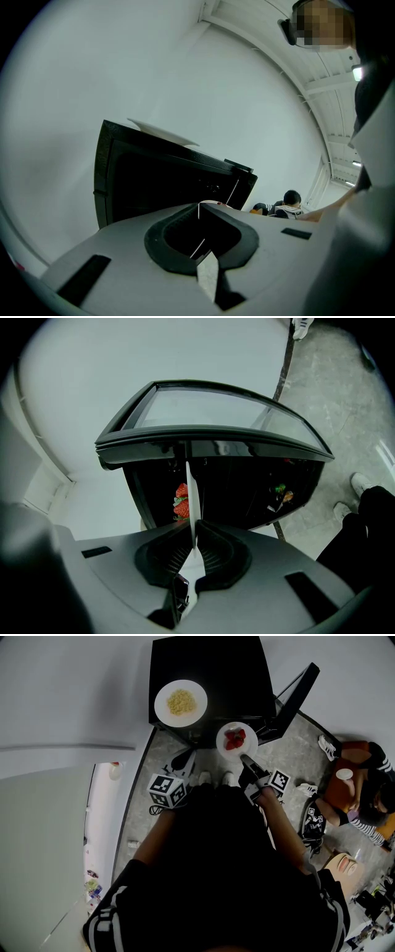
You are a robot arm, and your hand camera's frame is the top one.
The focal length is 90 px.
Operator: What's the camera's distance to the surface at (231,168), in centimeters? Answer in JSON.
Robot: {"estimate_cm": 27.9}
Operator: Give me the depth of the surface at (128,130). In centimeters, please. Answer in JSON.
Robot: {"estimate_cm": 10.6}
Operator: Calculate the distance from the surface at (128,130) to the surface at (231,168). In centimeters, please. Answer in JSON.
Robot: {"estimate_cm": 27.1}
